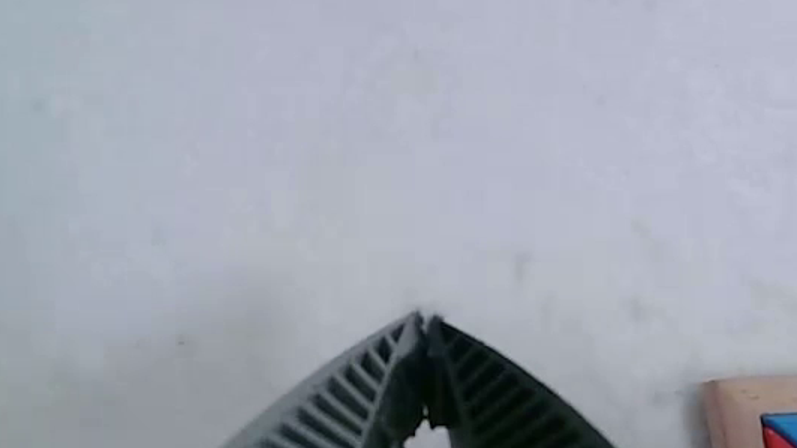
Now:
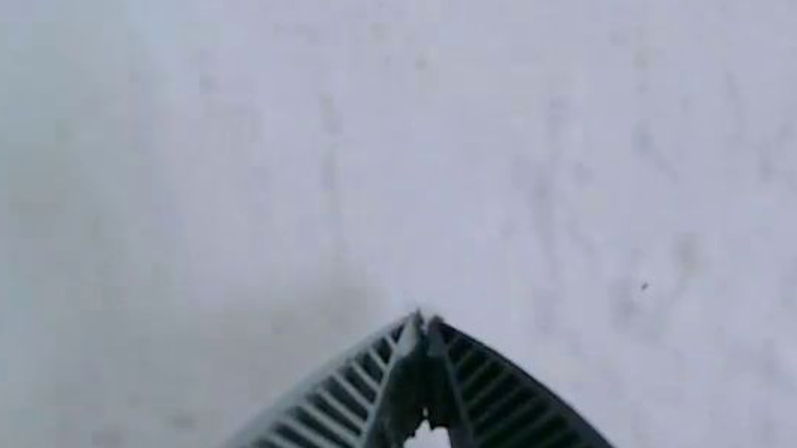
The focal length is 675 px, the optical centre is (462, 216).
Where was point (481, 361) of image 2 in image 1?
on the gripper
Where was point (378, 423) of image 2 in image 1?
on the gripper
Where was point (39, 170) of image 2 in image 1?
out of view
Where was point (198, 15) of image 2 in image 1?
out of view
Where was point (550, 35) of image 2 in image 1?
out of view
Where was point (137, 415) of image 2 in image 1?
out of view
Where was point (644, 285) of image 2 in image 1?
out of view
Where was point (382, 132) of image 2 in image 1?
out of view
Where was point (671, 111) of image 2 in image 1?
out of view
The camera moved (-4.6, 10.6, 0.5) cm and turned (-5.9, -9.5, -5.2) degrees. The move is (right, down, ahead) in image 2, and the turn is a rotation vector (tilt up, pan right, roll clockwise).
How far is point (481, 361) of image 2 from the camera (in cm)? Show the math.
Match in image 1: it moves with the camera, so can't triangulate
Depth by eye ~ 11.4 cm
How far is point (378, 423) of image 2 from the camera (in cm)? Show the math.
Match in image 1: it moves with the camera, so can't triangulate
Depth by eye ~ 9.8 cm
